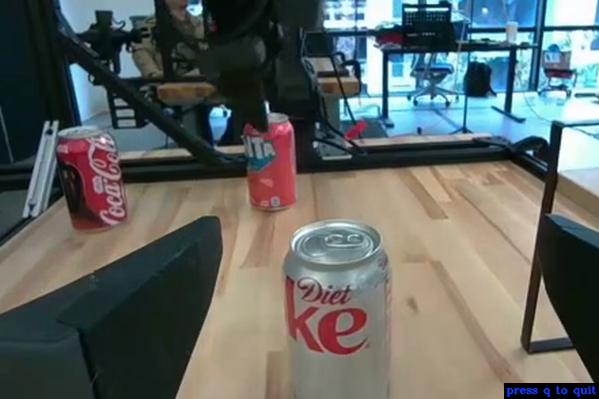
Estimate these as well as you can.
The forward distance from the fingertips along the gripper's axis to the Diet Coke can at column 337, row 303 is 9.6 centimeters.
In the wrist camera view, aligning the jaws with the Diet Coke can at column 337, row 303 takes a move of 1.6 centimeters to the left and 9.3 centimeters down.
